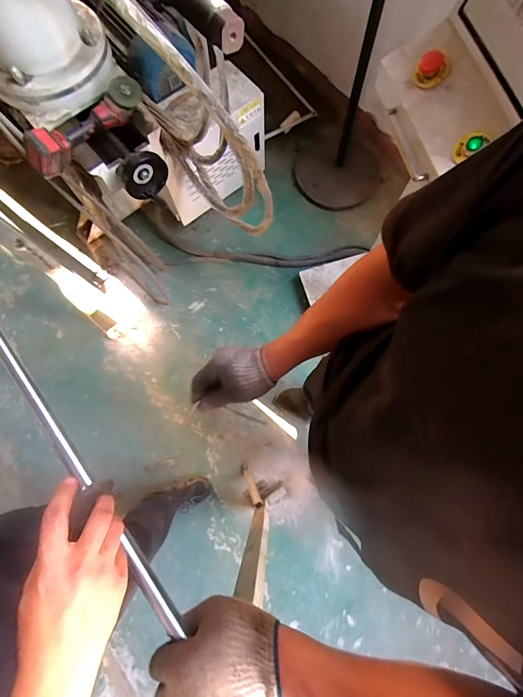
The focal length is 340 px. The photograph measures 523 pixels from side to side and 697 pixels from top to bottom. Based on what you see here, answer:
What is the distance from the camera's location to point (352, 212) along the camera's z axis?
67.74 inches

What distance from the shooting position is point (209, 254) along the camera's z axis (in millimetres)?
1702

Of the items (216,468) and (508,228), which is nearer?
(508,228)

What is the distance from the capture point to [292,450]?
1.432 meters

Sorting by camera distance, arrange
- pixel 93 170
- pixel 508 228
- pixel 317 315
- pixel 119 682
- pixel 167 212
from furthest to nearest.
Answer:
pixel 167 212 > pixel 119 682 > pixel 93 170 > pixel 317 315 > pixel 508 228

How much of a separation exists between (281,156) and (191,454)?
1.643m

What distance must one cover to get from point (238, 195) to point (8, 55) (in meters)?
0.926

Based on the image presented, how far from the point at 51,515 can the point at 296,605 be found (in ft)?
4.294

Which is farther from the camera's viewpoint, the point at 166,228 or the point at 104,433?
the point at 166,228

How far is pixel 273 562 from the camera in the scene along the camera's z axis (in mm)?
1346

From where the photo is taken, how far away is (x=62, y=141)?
102.8cm

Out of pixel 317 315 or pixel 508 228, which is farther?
pixel 317 315

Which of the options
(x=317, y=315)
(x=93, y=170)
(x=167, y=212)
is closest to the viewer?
(x=317, y=315)

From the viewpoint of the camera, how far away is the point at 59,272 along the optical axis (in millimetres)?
1032

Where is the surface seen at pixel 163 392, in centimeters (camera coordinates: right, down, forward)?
(-43.6, 19.6, 151.4)

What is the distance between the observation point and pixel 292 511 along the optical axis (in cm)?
141.1

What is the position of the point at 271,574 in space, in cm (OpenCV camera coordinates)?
(4.2, 87.5, 132.5)

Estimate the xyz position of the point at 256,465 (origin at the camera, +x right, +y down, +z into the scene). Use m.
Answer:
(-0.019, 0.488, 1.418)

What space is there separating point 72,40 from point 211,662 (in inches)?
62.33

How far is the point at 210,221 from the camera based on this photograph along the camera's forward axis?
1.773m

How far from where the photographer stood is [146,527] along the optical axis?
1083 mm

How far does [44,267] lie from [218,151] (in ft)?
2.188

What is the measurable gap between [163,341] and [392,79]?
1.266 m
